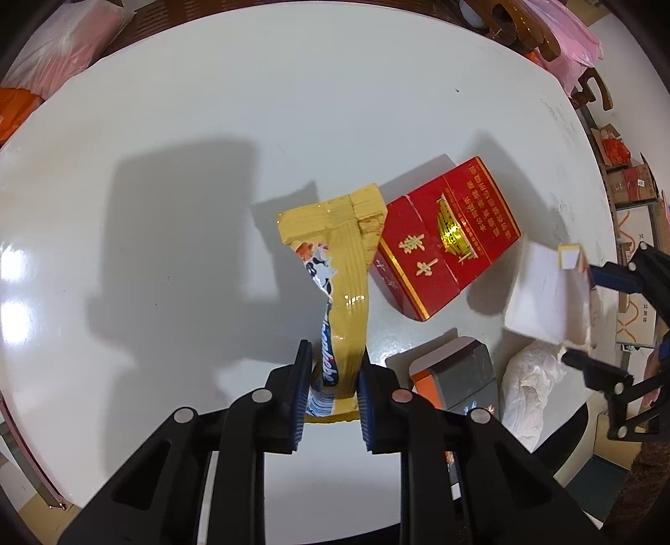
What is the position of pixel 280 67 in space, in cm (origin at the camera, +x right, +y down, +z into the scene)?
(-3.6, -15.1, 13.2)

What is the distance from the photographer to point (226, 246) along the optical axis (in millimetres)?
128

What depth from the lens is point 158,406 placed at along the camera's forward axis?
119 millimetres

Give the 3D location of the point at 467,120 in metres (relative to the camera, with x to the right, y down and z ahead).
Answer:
(0.107, -0.128, 0.153)

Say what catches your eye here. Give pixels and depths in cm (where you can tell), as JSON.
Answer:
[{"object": "box", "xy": [544, 293]}, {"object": "yellow snack wrapper", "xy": [344, 276], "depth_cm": 7.8}, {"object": "white table", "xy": [209, 105], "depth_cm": 12.5}, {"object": "red cigarette pack", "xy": [448, 234], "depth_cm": 12.4}]

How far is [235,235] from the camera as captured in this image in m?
0.13

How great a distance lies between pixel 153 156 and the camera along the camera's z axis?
11.9cm

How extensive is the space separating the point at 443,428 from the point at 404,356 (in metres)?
0.08

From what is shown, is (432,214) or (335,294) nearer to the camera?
(335,294)

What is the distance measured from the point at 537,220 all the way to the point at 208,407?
28.0 centimetres

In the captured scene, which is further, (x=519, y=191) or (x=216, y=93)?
(x=519, y=191)

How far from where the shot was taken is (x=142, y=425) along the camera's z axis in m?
0.12

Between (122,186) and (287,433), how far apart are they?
16.9 centimetres

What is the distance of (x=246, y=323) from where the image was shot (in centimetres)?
12.9

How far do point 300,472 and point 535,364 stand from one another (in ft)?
0.58

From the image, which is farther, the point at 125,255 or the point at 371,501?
the point at 371,501

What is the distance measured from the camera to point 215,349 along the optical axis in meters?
0.13

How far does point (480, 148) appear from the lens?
0.15m
